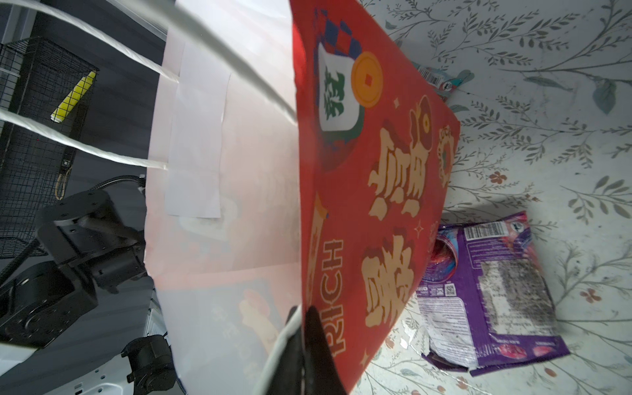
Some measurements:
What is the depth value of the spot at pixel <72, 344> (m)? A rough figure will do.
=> About 0.56 m
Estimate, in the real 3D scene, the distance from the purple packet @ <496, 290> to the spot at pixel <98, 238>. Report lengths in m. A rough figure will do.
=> About 0.43 m
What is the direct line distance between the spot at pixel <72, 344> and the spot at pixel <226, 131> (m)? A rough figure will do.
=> About 0.77 m
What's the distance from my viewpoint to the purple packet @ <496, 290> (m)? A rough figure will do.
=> About 0.21 m
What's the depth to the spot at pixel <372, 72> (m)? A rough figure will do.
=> About 0.08 m
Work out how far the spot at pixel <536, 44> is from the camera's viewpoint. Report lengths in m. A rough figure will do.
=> About 0.26 m
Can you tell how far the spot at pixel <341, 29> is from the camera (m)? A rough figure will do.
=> About 0.07 m
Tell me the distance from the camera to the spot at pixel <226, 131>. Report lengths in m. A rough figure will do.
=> About 0.17 m
